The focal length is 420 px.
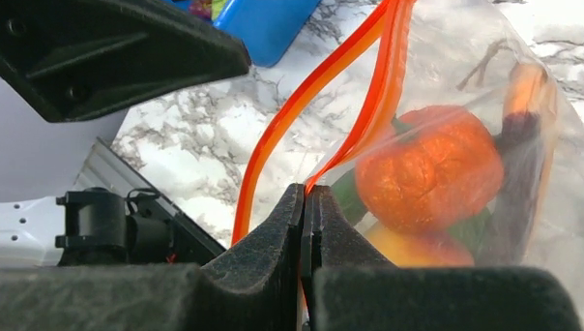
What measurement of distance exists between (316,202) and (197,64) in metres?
0.07

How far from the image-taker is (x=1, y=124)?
2.198ft

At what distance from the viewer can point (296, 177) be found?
490 mm

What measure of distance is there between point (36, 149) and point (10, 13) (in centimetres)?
65.2

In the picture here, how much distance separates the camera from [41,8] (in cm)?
15.0

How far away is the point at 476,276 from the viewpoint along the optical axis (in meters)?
0.03

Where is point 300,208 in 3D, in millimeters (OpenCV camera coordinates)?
(3, 12, 119)

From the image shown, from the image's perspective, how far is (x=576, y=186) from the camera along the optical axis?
0.31m

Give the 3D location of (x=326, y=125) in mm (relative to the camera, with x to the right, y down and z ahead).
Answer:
(40, -46, 481)

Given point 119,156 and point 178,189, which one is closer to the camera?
point 178,189

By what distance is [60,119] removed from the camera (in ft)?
0.56

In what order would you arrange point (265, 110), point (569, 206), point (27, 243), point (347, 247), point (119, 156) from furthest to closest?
point (119, 156) > point (265, 110) > point (27, 243) > point (569, 206) > point (347, 247)

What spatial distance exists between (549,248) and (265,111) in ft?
1.17

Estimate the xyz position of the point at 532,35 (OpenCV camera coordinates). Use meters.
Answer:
(0.223, -0.120, 0.362)

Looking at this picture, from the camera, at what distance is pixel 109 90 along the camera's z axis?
0.17m

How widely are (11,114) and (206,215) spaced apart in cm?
36.5

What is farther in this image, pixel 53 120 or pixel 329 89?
pixel 329 89

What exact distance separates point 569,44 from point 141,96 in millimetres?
358

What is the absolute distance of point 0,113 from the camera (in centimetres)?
66.4

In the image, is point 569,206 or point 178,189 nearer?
point 569,206

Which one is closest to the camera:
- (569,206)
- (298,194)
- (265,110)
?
(298,194)

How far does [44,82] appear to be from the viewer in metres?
0.16

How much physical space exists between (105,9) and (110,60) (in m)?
0.02
